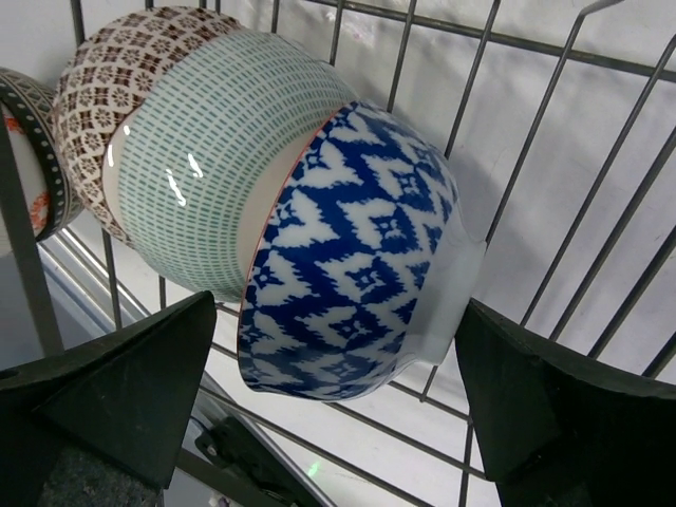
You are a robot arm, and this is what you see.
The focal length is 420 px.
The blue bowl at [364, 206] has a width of 4.5cm.
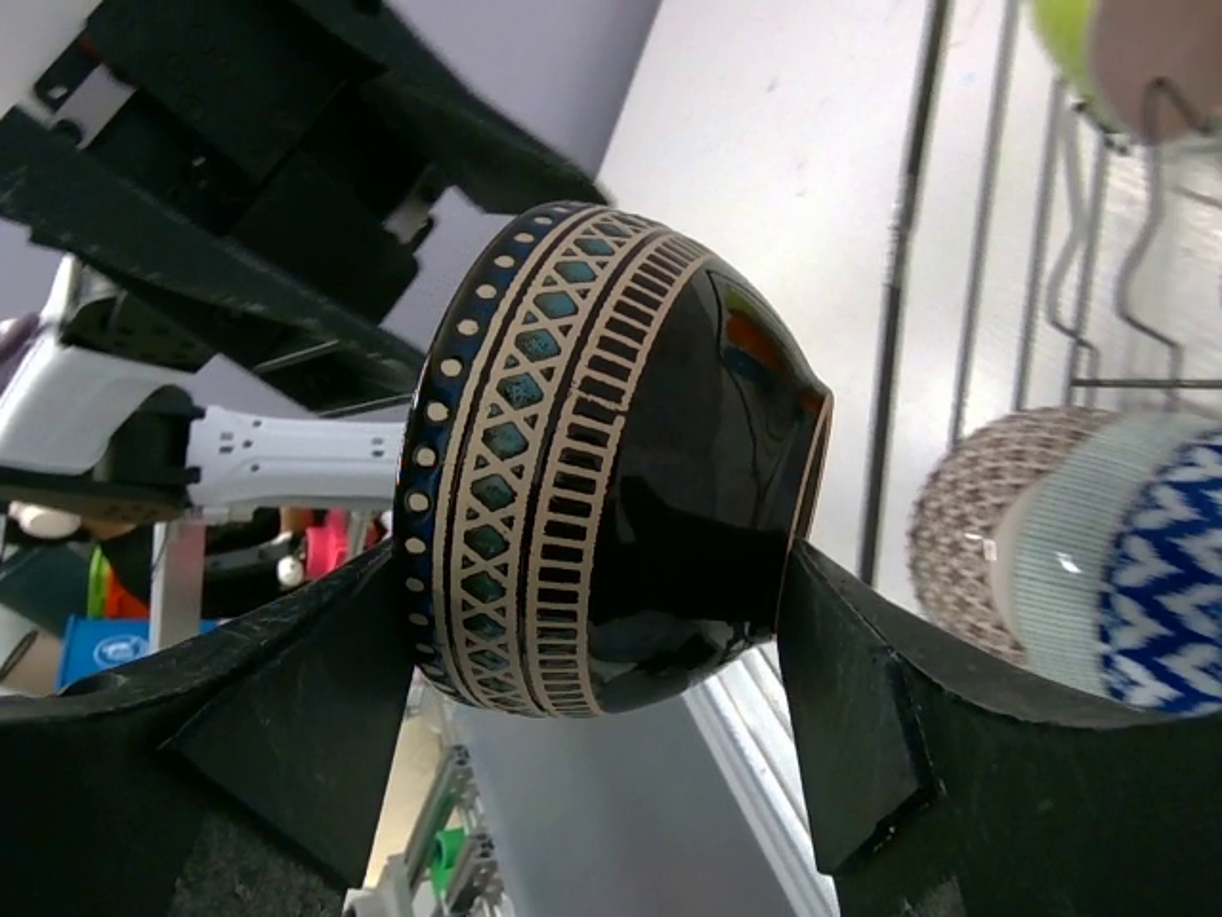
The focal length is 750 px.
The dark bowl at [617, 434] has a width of 7.1cm.
